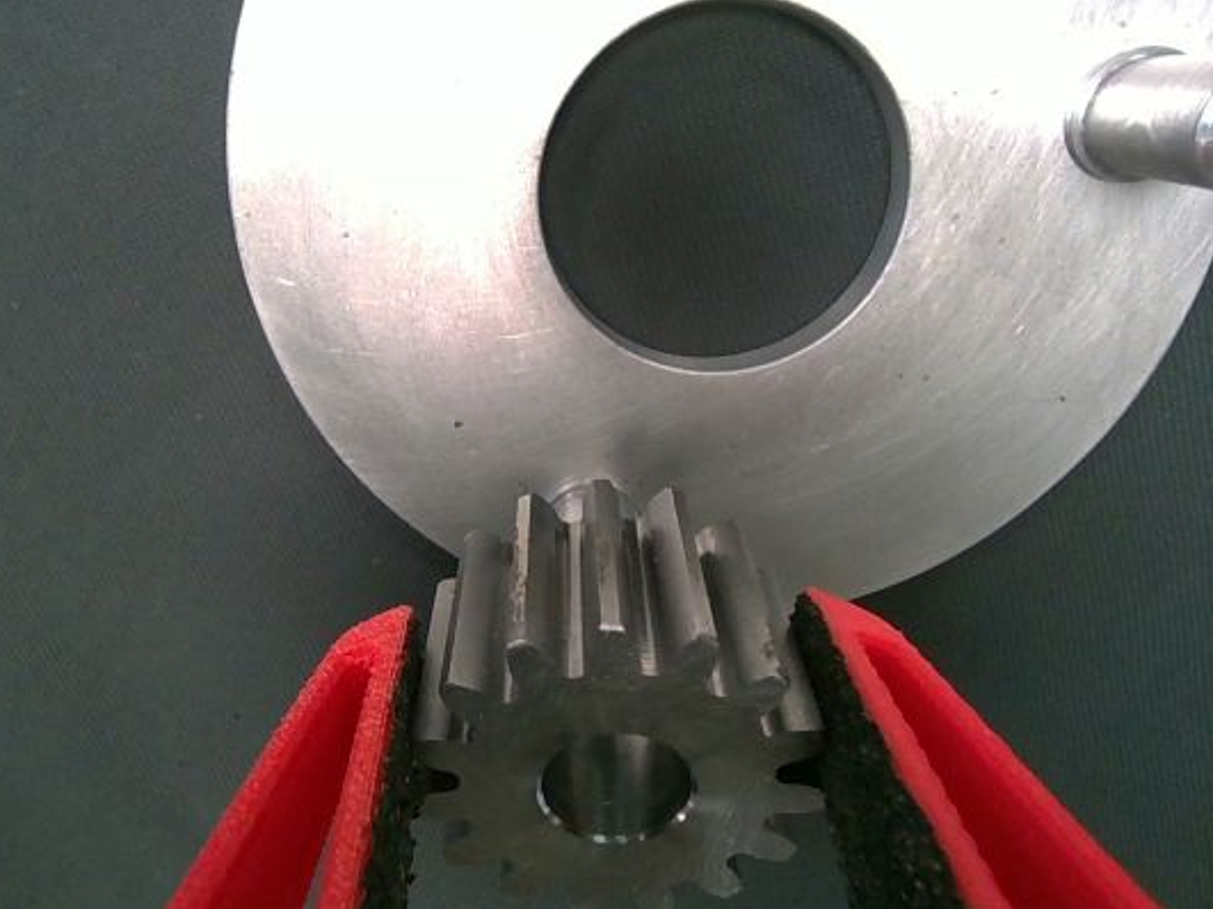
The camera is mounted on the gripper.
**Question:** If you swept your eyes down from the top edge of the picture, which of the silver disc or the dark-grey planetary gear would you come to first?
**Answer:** the silver disc

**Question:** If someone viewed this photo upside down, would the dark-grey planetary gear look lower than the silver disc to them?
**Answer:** no

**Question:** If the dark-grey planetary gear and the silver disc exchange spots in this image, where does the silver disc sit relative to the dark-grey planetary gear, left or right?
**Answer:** right

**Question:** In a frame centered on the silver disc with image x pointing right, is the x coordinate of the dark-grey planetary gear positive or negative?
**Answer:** positive

